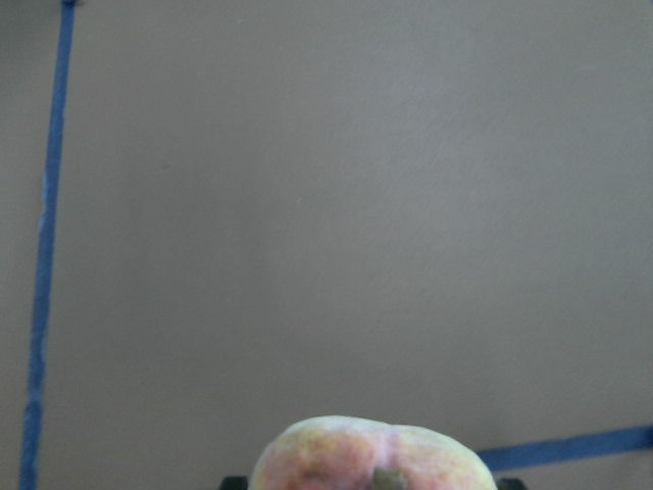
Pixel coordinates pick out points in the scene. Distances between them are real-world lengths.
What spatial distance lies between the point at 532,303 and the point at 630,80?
158 mm

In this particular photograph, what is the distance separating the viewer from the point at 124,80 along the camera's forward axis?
32.4cm

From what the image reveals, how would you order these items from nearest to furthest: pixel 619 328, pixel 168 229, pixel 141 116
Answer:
pixel 619 328
pixel 168 229
pixel 141 116

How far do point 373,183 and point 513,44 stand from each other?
13.4 centimetres

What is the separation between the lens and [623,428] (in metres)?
0.221

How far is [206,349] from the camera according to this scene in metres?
0.253

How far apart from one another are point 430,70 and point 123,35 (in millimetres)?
219

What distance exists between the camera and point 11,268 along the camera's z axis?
0.281 m

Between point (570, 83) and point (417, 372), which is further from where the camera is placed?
point (570, 83)

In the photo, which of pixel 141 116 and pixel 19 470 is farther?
pixel 141 116

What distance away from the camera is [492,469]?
0.220 meters

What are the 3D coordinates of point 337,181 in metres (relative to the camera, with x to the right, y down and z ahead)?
(0.006, -0.037, 0.281)

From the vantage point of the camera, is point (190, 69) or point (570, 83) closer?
point (570, 83)

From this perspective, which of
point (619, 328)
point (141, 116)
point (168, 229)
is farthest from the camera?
point (141, 116)

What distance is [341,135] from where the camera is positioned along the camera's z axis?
0.959 feet

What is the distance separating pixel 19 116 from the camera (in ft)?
1.053

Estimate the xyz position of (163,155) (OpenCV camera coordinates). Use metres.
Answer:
(-0.104, -0.056, 0.299)

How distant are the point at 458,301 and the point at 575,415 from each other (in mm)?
76

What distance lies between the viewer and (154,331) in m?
0.259

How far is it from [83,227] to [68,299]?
0.045 metres

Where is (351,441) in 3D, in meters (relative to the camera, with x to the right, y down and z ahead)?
(0.007, 0.061, 0.145)

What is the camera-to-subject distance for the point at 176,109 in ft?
1.019

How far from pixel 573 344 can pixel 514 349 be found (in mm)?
29
